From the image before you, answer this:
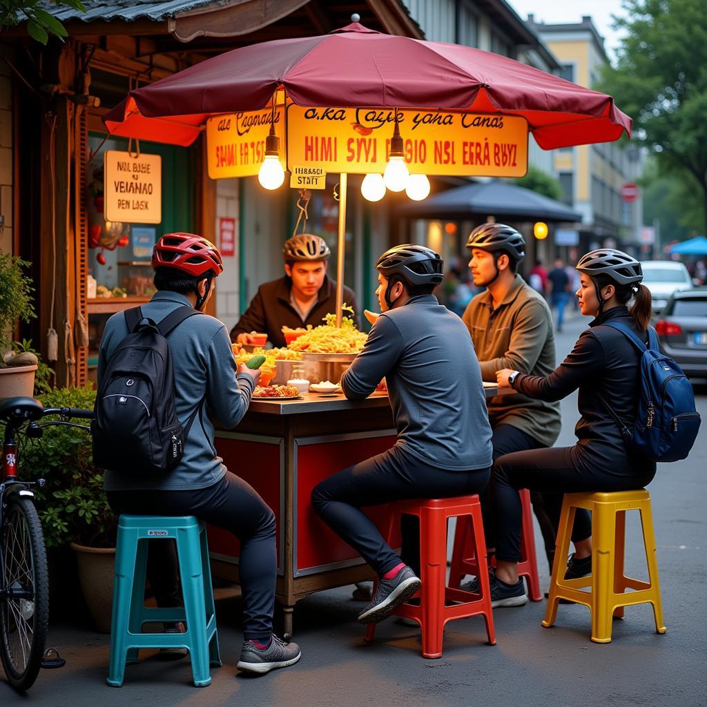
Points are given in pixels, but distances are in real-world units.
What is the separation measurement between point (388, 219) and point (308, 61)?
51.9 ft

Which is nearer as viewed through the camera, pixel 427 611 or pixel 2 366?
pixel 427 611

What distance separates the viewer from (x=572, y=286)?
43594 mm

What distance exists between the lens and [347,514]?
552 centimetres

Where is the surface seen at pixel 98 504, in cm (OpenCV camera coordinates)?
(-131, 77, 575)

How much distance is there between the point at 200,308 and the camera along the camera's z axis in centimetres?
520

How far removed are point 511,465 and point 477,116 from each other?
2382 millimetres

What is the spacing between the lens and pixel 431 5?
25531 millimetres

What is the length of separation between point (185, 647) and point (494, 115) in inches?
154

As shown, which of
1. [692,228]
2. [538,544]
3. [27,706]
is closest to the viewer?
[27,706]

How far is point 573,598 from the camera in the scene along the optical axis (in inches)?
229

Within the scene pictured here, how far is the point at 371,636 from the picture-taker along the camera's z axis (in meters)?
5.69

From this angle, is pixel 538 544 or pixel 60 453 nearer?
pixel 60 453

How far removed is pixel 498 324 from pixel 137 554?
2667mm

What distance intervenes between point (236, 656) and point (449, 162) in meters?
3.39

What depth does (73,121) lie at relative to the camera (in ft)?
26.8

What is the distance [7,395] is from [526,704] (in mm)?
3459

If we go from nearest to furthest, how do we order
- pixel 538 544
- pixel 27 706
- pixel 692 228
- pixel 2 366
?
pixel 27 706 < pixel 2 366 < pixel 538 544 < pixel 692 228

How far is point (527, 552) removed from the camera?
6.44 metres

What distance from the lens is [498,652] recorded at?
5.52 m

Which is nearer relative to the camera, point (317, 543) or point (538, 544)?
point (317, 543)

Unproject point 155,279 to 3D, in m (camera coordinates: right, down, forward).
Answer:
(-0.91, -0.34, 5.16)

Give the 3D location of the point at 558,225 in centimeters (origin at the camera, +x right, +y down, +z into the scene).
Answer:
(910, -569, 4978)
